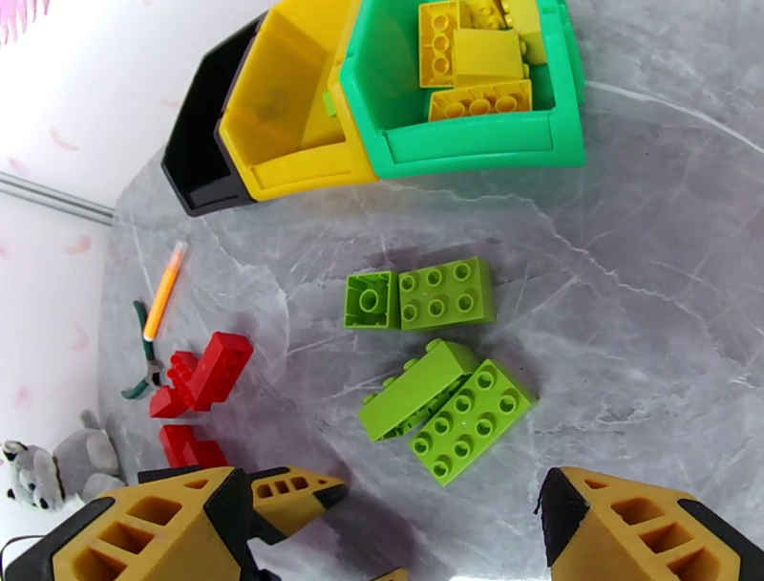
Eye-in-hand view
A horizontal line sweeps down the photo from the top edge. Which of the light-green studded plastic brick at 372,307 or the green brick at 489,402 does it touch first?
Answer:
the light-green studded plastic brick
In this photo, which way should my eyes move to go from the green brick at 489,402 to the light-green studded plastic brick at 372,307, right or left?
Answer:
left
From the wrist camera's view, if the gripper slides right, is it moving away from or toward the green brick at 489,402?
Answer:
toward
